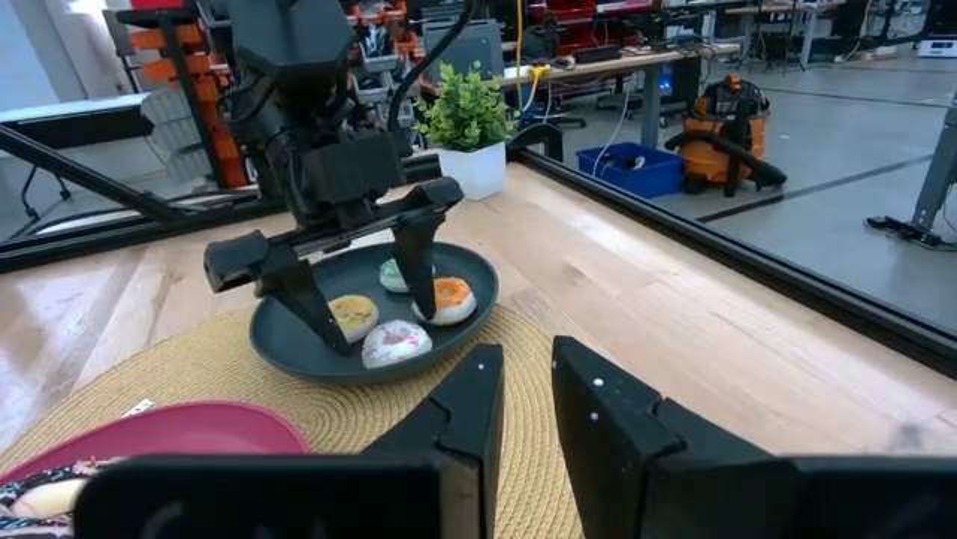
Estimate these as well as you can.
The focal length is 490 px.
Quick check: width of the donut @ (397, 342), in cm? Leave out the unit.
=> 4.5
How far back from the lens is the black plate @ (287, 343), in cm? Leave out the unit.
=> 36.8
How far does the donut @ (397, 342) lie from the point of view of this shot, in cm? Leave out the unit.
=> 33.8
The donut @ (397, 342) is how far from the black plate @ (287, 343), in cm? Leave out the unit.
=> 9.4
